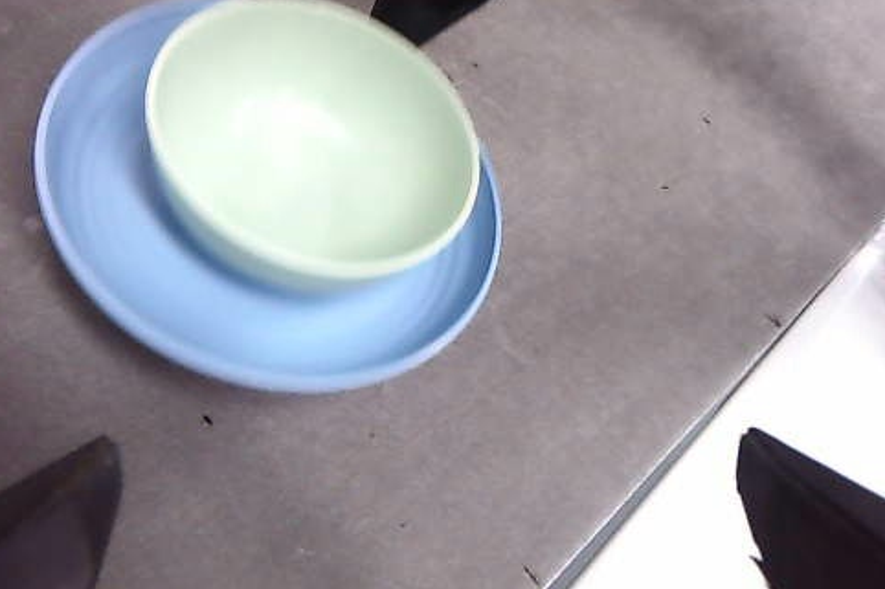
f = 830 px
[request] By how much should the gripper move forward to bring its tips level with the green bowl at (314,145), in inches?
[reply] 12.1 inches
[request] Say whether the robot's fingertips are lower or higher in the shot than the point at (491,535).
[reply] higher
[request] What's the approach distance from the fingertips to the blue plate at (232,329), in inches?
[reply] 9.0 inches
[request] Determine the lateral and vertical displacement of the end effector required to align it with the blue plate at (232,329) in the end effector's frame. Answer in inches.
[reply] 3.5 inches left, 3.5 inches down
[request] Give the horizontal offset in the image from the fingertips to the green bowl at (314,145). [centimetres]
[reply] 6.0 centimetres left
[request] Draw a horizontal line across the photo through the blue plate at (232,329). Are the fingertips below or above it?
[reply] below
